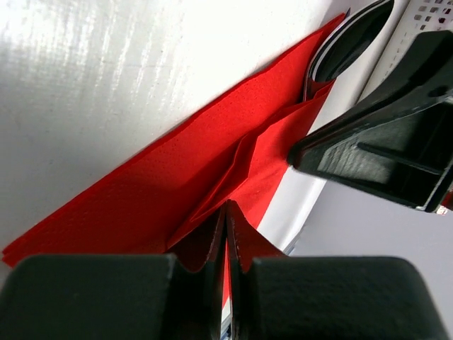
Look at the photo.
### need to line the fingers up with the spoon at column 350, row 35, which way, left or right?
Pretty sure it's right.

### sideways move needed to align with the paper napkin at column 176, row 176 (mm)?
From here, 13 mm to the left.

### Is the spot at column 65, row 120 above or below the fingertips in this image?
In the image, the spot at column 65, row 120 is above the fingertips.

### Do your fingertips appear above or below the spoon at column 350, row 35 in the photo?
The fingertips appear below the spoon at column 350, row 35 in the photo.

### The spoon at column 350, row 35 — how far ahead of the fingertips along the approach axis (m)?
0.080 m forward.

